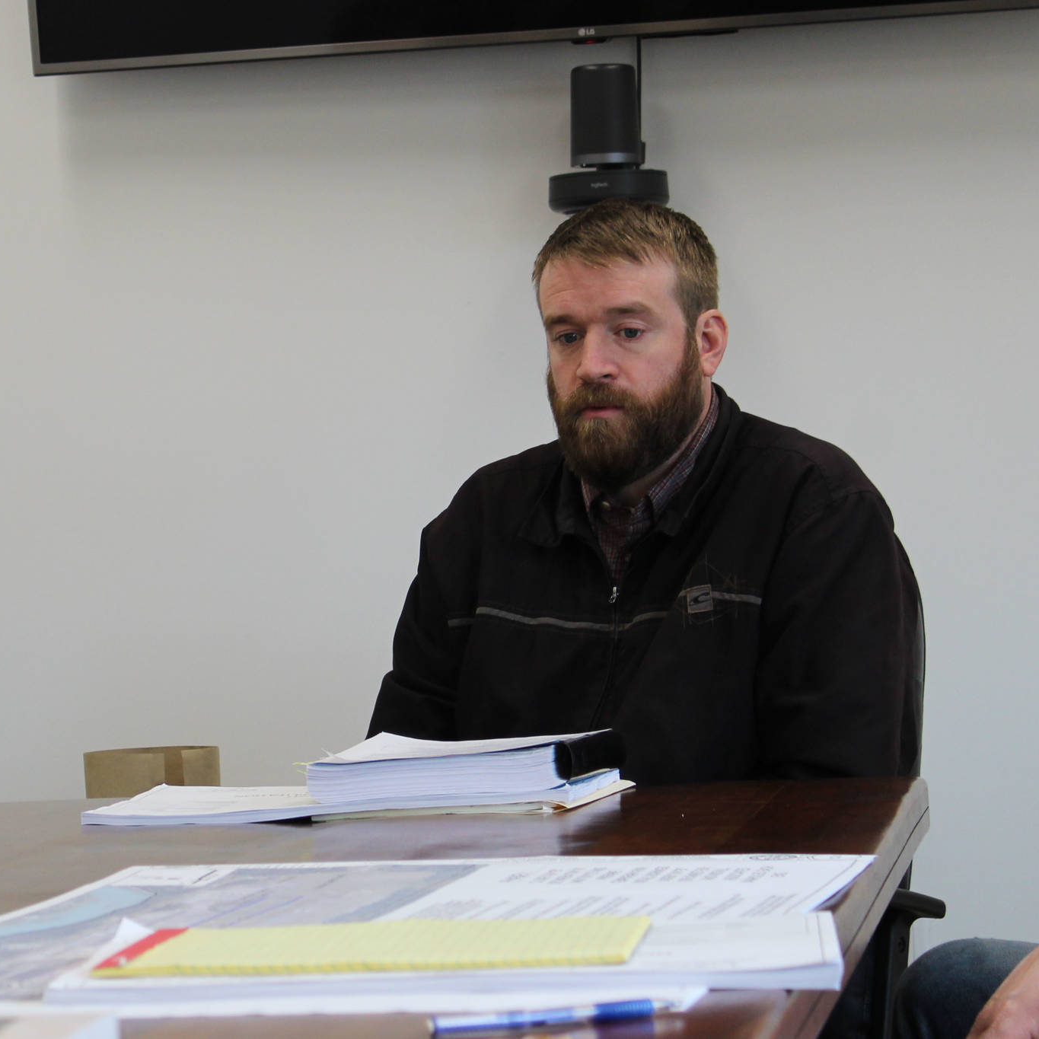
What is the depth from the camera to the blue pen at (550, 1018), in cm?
185.7
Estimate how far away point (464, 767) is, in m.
2.927
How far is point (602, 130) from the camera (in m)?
3.886
